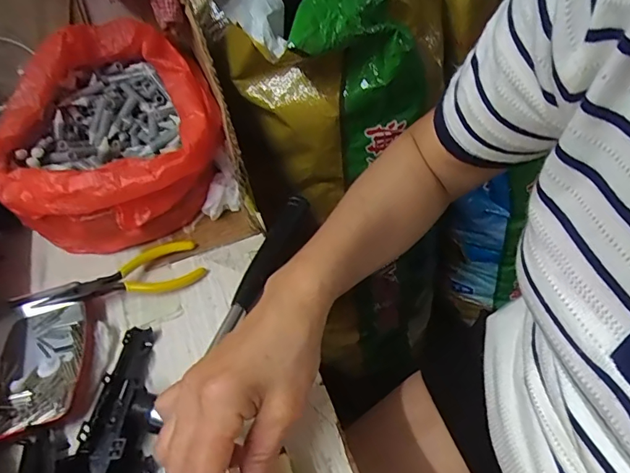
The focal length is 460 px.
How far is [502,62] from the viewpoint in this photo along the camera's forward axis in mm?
263

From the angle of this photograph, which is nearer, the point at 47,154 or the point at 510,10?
the point at 510,10

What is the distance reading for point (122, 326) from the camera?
388 millimetres

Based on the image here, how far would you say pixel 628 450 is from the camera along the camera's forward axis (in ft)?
0.69

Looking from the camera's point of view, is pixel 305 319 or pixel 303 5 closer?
pixel 305 319

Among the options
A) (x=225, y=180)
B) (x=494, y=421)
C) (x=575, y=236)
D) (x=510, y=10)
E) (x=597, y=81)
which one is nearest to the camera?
(x=597, y=81)

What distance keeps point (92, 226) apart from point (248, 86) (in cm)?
20.1

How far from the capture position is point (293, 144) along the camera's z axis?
0.51 metres

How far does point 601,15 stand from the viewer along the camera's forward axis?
0.654ft

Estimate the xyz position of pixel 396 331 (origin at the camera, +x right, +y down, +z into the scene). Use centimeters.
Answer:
(15.1, 17.5, 84.4)

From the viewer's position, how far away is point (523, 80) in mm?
257

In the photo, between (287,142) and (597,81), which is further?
(287,142)

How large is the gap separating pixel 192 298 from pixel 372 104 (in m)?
0.25

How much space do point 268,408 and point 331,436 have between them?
9.0cm

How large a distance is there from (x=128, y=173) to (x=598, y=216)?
1.124 feet

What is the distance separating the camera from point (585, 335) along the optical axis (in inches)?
8.93

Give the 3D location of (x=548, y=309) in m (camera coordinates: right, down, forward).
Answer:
(0.129, 0.041, 0.249)

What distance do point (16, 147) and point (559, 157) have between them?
465 millimetres

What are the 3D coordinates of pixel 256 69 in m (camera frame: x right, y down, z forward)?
(-0.058, -0.168, 0.472)

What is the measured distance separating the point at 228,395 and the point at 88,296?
0.22 metres

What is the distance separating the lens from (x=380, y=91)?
0.44 metres

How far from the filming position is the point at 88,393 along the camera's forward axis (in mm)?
340

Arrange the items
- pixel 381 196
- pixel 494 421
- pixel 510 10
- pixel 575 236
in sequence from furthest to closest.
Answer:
pixel 494 421 > pixel 381 196 > pixel 510 10 > pixel 575 236
